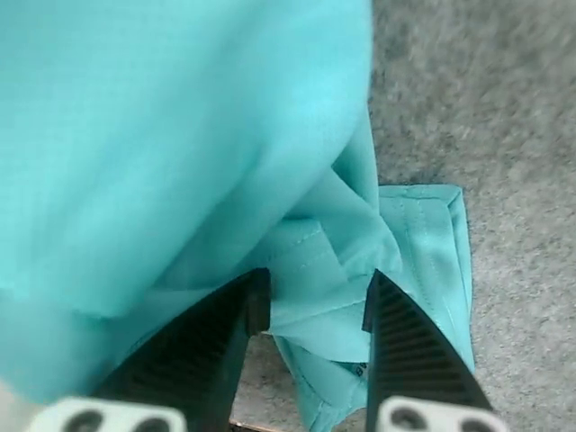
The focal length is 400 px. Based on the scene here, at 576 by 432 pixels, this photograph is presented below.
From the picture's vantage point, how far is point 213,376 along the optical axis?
88mm

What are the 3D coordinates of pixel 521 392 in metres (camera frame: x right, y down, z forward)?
(0.120, 0.094, 0.216)

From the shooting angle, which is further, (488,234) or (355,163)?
(488,234)

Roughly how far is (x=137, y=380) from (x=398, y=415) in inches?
2.07

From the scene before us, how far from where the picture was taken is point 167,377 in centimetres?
8.6

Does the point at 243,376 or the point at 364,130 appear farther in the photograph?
the point at 243,376

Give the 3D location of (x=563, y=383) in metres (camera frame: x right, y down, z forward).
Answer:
(0.141, 0.089, 0.214)

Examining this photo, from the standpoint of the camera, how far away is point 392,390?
8.3cm

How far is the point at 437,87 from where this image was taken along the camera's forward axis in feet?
0.411

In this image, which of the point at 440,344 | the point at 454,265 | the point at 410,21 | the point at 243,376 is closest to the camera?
the point at 440,344

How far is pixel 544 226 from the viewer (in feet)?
0.514

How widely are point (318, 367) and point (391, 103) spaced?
0.105 meters

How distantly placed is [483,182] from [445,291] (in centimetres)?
4.5

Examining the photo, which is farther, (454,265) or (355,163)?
(454,265)

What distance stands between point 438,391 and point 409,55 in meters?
0.091

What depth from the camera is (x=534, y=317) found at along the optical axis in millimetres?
185

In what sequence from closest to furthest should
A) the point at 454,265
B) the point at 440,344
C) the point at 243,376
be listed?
the point at 440,344, the point at 454,265, the point at 243,376

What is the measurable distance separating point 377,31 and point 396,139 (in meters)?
0.034

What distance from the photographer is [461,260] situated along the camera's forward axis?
0.158 metres

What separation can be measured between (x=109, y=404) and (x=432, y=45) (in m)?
0.120

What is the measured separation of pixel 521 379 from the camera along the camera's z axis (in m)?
0.210

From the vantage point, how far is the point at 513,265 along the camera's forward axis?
0.167m

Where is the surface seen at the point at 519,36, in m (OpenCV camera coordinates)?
(0.065, -0.052, 0.118)
